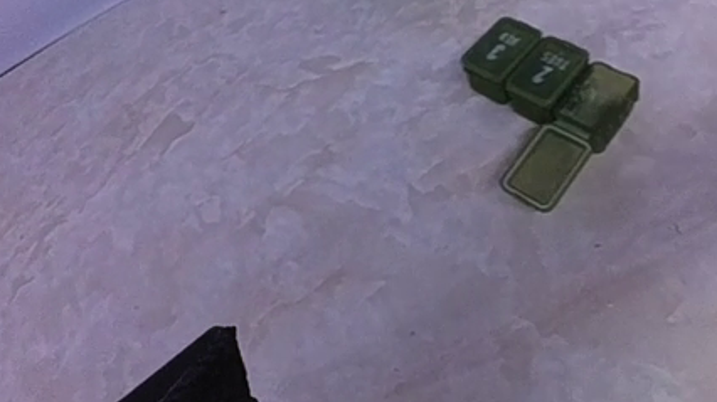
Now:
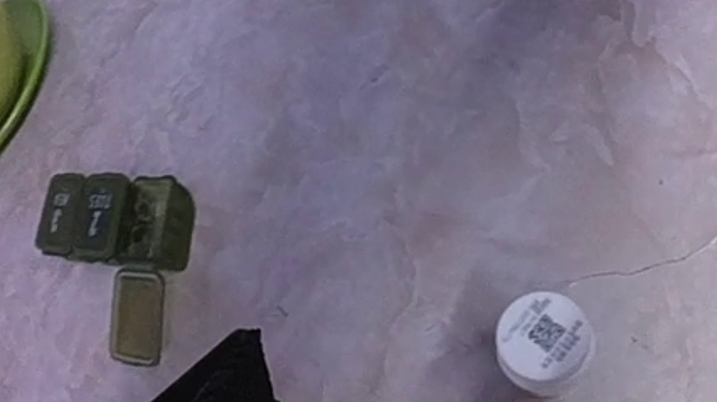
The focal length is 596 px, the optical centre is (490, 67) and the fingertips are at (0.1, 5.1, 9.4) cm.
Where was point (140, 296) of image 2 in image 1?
[558, 153]
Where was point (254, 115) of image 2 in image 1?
[707, 71]
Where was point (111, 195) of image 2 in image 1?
[569, 62]
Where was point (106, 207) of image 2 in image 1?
[560, 69]
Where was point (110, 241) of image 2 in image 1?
[554, 96]
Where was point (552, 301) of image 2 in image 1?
out of view
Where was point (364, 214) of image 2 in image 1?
out of view
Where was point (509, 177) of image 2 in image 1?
out of view
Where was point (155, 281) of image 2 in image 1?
[584, 149]
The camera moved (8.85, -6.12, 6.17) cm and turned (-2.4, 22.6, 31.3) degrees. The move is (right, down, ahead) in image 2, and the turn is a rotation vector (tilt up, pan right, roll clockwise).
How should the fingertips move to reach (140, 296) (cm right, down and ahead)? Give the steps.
Match in image 1: (558, 153)
Lens distortion: too large to triangulate
Estimated depth ≈ 20.7 cm
Right of the camera ≈ -14.7 cm
Down from the camera ≈ 9.6 cm
Offset = (right, down, depth) - fingertips = (-14.7, 9.6, 20.7) - (0.1, 5.1, 9.4) = (-14.8, 4.5, 11.3) cm
Between the fingers? no
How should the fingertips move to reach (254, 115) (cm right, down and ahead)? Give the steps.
Match in image 1: (707, 71)
Lens distortion: too large to triangulate
Estimated depth ≈ 26.6 cm
Right of the camera ≈ -11.1 cm
Down from the camera ≈ 2.2 cm
Offset = (right, down, depth) - fingertips = (-11.1, 2.2, 26.6) - (0.1, 5.1, 9.4) = (-11.2, -2.9, 17.2) cm
Between the fingers? no
